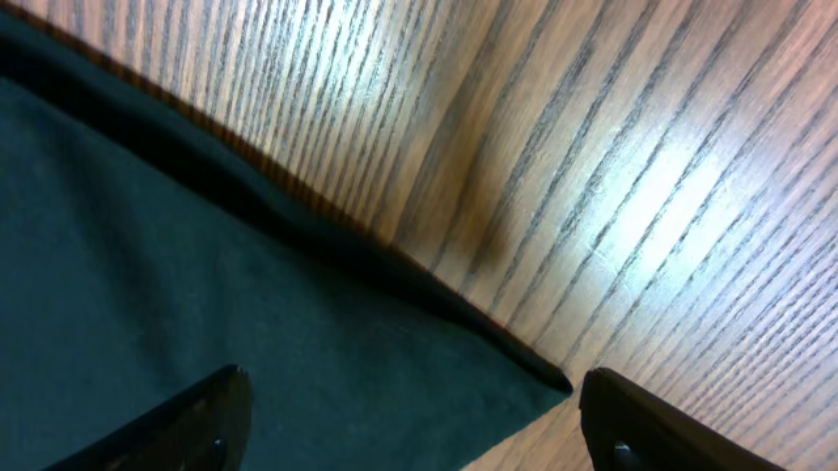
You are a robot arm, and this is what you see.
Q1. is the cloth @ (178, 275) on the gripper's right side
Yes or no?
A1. no

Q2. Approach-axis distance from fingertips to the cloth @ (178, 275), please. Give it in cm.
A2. 4.8 cm

